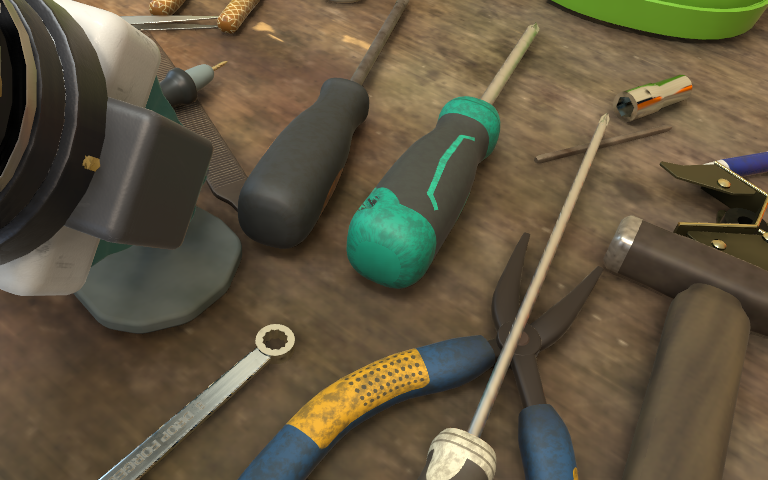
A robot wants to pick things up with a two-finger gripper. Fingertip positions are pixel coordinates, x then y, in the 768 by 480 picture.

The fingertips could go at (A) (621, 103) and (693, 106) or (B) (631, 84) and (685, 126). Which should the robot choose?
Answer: B

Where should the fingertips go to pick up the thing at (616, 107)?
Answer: [[607, 113], [698, 100]]

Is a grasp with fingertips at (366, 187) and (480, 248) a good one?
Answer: Yes

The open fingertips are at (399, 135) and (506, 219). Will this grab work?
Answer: Yes

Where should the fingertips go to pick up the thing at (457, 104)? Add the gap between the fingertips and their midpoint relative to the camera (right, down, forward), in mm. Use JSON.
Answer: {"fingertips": [[375, 177], [489, 222]], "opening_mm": 54, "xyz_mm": [20, -17, 308]}

